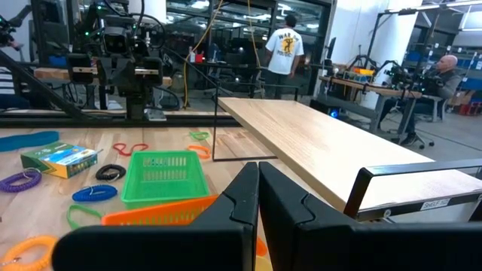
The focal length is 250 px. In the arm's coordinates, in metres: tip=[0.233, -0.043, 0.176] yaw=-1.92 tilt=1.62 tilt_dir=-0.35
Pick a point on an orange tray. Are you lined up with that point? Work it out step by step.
Orange tray: at (178, 213)
Going straight down, the gripper lands: below the image
Gap right in the image ≈ -0.076 m
Gap up in the image ≈ 0.165 m
Image right, in the arm's axes = (cos(yaw), sin(yaw)) = (cos(-1.92), sin(-1.92)) = (-0.342, -0.940)
Image up, in the arm's axes = (-sin(yaw), cos(yaw)) = (0.940, -0.342)
Move = gap right × image right + gap up × image up = -0.076 × (-0.342, -0.940) + 0.165 × (0.940, -0.342) = (0.181, 0.015) m
Target = tip + move = (0.233, -0.043) + (0.181, 0.015) = (0.414, -0.028) m
Length of the move = √(0.181² + 0.015²) = 0.182 m
Lined up (within 0.02 m)? 0.182 ≥ 0.02, so no
